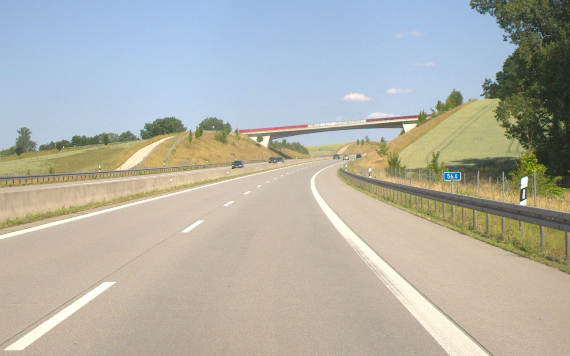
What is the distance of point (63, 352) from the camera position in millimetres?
10135

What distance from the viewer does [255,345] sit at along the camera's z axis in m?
10.6

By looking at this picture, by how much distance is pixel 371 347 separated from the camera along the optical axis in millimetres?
10482

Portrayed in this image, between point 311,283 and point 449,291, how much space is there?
6.12 ft

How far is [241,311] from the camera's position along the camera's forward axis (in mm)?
13062

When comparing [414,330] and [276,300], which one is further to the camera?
[276,300]

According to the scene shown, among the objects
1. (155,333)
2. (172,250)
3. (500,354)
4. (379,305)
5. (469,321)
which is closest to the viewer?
(500,354)

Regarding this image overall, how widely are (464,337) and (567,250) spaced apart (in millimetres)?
11230

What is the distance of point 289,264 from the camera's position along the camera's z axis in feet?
62.9

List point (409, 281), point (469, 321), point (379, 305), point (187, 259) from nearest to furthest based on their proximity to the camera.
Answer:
point (469, 321), point (379, 305), point (409, 281), point (187, 259)

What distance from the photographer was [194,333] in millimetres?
11346

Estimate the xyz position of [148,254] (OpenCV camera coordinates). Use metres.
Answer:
(-2.29, 1.27, 20.97)

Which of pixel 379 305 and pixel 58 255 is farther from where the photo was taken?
pixel 58 255

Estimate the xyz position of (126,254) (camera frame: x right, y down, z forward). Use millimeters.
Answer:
(-2645, 1279, 20996)

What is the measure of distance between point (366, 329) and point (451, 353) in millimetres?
1659

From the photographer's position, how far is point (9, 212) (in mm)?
30656

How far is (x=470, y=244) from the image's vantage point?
2420 cm

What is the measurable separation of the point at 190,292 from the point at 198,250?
23.2 ft

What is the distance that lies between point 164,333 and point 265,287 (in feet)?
14.2

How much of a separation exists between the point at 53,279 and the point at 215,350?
262 inches

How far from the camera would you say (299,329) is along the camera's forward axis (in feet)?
38.5

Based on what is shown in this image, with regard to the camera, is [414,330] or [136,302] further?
[136,302]

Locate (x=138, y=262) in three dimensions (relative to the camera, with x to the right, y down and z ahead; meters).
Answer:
(-2.23, 1.29, 19.09)
